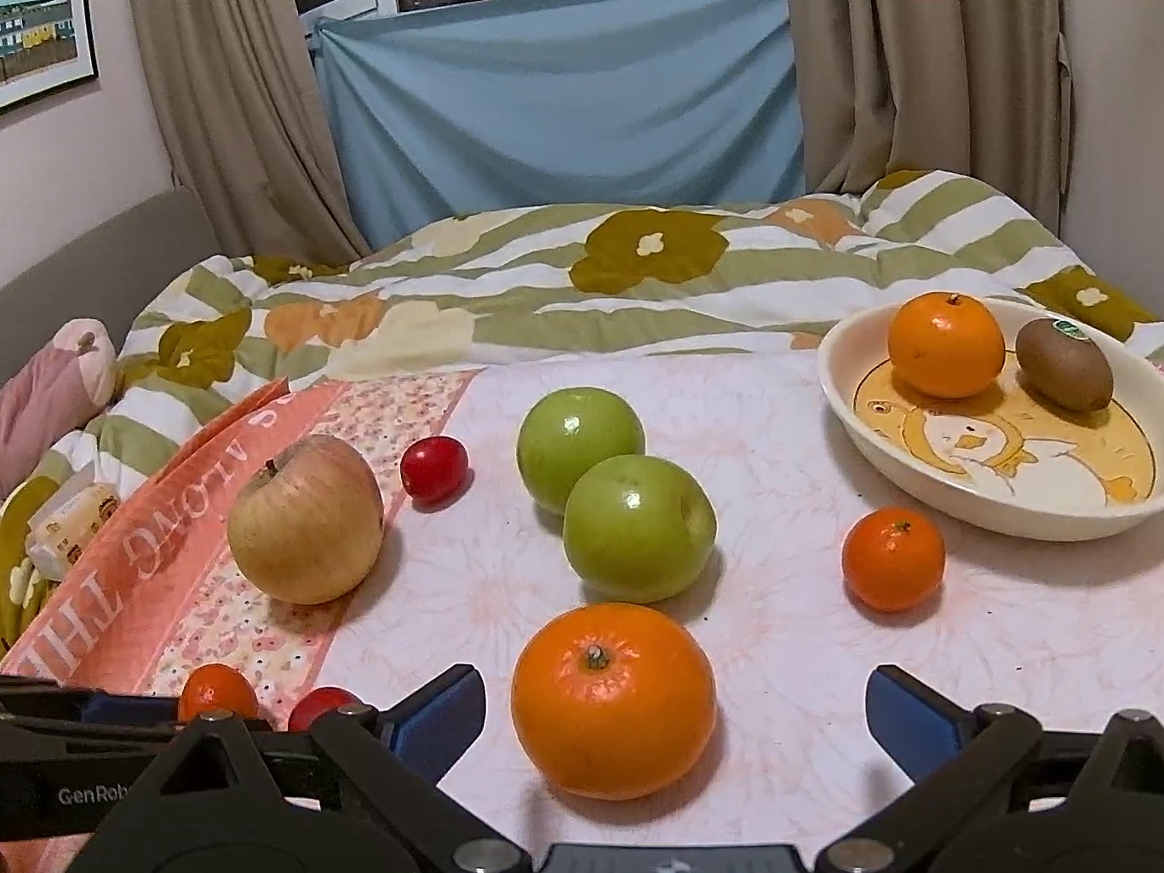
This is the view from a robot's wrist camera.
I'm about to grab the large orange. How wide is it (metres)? ~0.056 m
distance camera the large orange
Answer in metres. ~0.156 m
